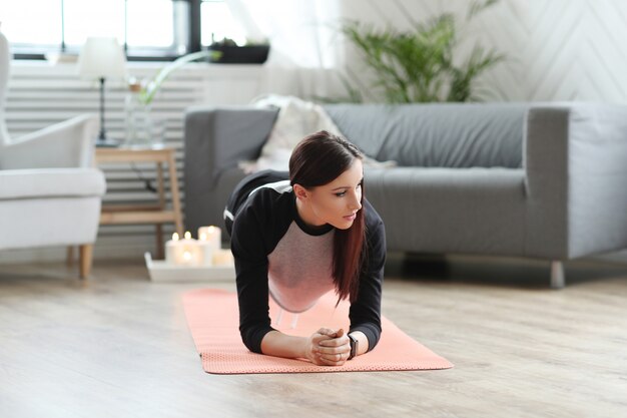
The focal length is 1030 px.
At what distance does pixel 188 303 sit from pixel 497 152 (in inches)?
60.8

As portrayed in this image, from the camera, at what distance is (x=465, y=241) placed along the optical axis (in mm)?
3695

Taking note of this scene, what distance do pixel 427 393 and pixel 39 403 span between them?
76 cm

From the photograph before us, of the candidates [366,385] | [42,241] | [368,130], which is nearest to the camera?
[366,385]

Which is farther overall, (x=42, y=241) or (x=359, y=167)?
(x=42, y=241)

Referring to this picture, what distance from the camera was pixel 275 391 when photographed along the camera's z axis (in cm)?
206

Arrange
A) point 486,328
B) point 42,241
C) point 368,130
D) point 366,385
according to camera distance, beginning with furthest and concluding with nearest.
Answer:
point 368,130
point 42,241
point 486,328
point 366,385

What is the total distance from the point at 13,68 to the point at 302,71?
4.38 ft

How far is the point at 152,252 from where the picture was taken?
4879 millimetres

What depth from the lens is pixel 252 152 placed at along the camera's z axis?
4.32 m

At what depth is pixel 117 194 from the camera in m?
4.84

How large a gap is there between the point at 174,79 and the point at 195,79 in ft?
0.33

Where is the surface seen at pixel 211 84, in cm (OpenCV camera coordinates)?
(-49, -60, 495)

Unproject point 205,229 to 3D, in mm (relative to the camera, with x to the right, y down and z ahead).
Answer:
(-417, 78, 3982)

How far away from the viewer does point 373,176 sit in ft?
12.6

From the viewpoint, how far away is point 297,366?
7.43 feet

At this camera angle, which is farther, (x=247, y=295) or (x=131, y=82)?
(x=131, y=82)

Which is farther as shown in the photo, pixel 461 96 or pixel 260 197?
pixel 461 96

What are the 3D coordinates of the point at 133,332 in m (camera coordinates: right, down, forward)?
(-0.49, 0.33, 2.79)

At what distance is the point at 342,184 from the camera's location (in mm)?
2156

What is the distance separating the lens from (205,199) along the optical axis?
4258 mm

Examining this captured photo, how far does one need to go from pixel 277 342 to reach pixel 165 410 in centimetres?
45

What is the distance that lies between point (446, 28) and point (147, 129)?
1447 millimetres
